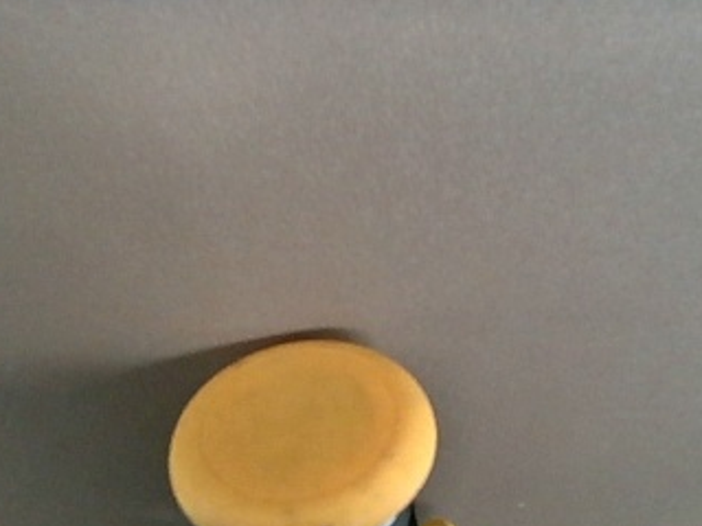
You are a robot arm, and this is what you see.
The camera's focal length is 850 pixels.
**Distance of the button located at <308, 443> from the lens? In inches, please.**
Roughly 5 inches.

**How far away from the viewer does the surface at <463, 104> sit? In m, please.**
Somewhere near 0.12 metres.

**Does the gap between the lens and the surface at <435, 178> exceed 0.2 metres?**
No

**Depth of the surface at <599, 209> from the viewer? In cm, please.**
It's roughly 13 centimetres from the lens.

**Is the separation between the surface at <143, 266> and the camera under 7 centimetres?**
No

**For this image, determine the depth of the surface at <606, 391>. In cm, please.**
Looks like 15 centimetres.

